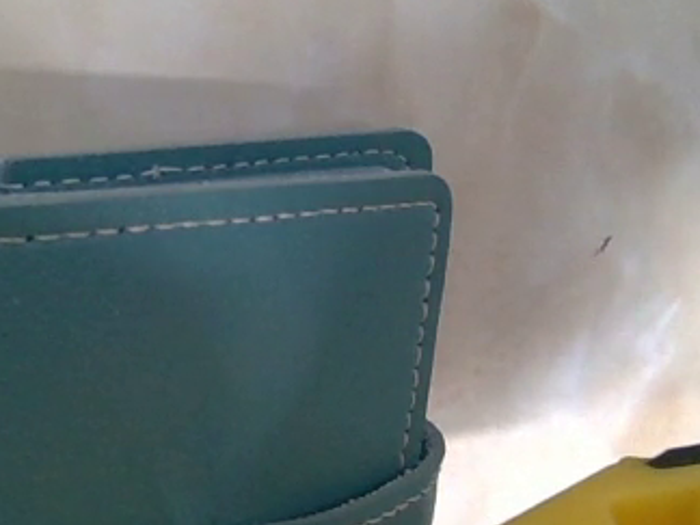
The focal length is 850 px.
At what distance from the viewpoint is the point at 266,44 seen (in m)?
0.101

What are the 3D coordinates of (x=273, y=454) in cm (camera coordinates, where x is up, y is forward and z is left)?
(-2.1, 9.4, 0.9)

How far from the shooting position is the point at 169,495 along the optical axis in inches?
3.40

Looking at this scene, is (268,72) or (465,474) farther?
(465,474)

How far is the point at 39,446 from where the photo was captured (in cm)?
7.6

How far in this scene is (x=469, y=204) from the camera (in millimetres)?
134

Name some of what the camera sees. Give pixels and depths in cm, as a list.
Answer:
- table [653,81]: 16.0 cm
- card holder [113,407]: 8.0 cm

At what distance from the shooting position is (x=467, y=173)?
0.132 metres

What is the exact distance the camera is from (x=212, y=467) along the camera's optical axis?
8.9 cm

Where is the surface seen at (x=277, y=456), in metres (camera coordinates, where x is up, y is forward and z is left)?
(-0.022, 0.094, 0.008)

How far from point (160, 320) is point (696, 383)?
6.04 inches

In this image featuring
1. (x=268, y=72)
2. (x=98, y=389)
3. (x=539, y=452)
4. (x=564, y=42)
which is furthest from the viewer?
(x=539, y=452)

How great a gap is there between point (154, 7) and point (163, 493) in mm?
52

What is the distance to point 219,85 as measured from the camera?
98 mm

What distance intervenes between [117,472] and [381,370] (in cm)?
3.4

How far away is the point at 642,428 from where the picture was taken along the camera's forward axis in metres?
0.189

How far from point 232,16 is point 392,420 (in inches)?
2.02

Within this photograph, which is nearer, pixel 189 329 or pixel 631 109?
pixel 189 329
